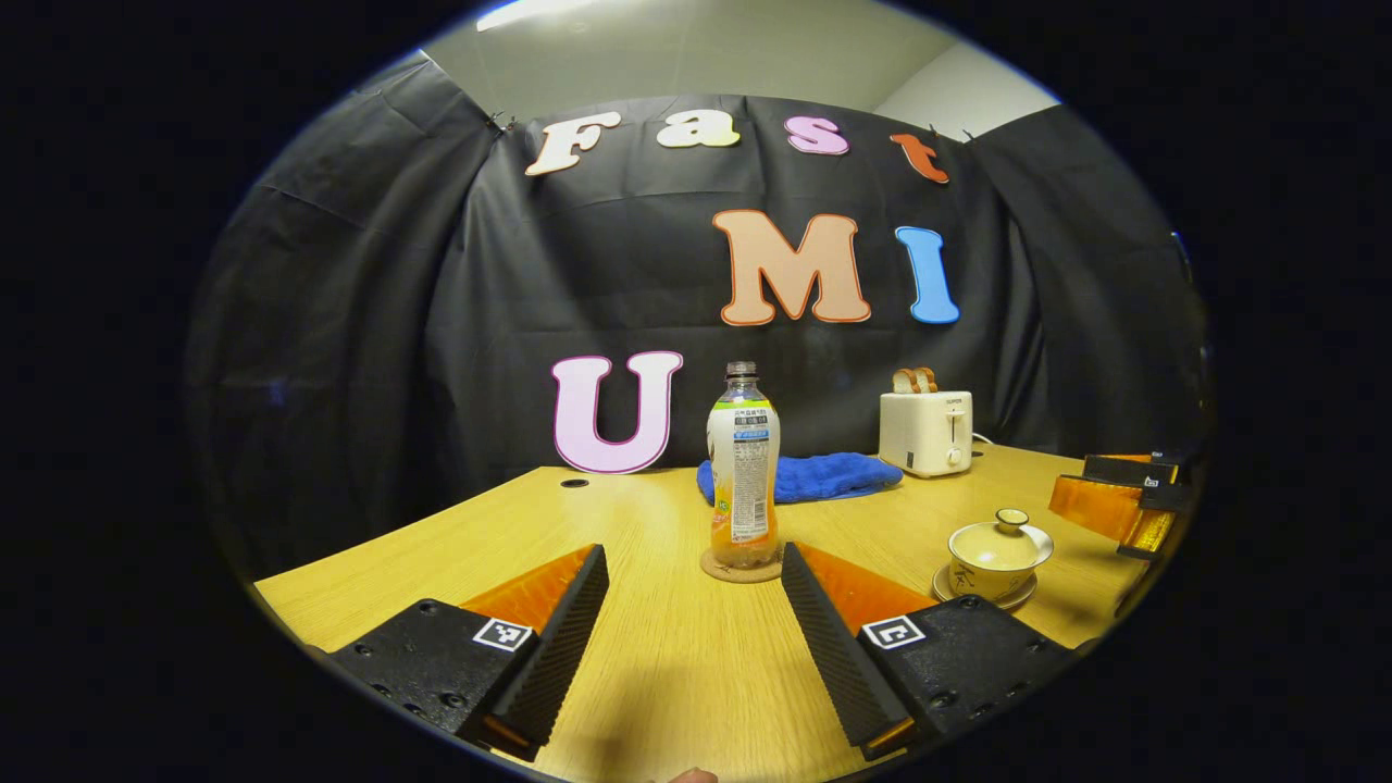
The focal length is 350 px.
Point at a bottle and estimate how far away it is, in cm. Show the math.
Location: (742, 433)
Endpoints: (711, 464), (777, 464)
Size in the image = 777 - 711 = 66 px
Real size ≈ 5.3 cm
Depth = focal length * real size / size in the image = 350 * 5.3 / 66 = 28.1 cm
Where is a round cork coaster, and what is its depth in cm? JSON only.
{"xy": [732, 574], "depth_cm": 27.1}
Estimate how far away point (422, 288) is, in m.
0.619
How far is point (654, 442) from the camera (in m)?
0.694
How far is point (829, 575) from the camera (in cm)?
11.0
